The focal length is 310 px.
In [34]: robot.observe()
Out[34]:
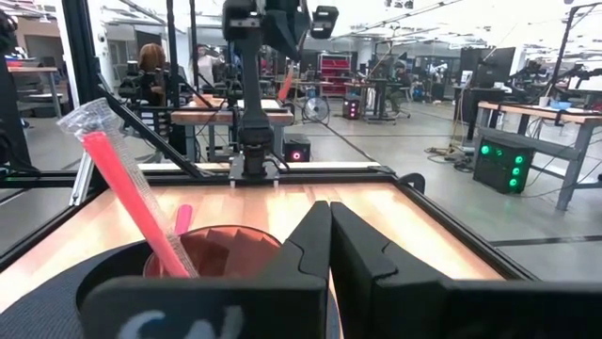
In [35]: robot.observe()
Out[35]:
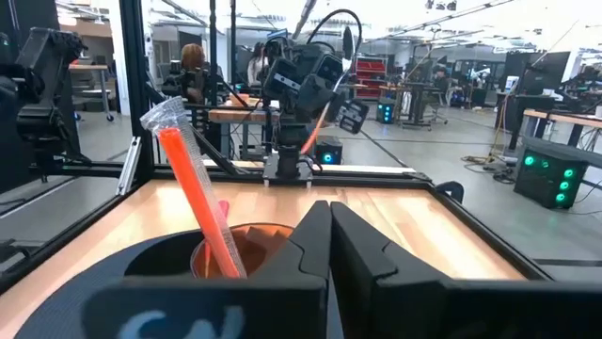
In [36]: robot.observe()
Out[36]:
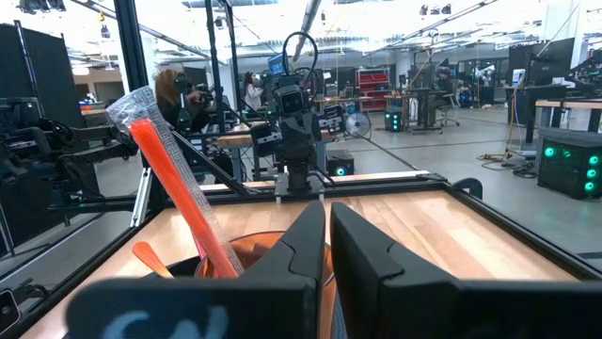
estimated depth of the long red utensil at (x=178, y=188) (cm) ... 11.6
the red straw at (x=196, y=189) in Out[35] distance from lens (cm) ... 12.1
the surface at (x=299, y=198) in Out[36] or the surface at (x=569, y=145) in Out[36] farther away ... surface at (x=569, y=145) in Out[36]
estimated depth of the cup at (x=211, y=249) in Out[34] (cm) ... 25.5
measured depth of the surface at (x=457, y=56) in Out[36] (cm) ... 514.5
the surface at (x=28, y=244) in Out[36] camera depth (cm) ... 234.8
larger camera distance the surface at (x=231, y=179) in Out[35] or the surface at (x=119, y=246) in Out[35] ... surface at (x=231, y=179) in Out[35]
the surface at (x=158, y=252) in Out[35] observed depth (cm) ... 41.4
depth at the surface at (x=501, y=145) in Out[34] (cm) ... 295.6
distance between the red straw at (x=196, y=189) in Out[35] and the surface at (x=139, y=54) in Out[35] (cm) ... 71.2
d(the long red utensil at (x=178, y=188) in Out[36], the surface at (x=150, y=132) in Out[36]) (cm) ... 2.5
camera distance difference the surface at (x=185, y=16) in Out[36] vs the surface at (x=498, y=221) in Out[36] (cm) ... 385.4
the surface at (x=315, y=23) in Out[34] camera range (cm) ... 50.8
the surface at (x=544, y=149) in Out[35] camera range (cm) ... 281.7
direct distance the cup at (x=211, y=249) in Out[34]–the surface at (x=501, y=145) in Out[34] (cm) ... 340.6
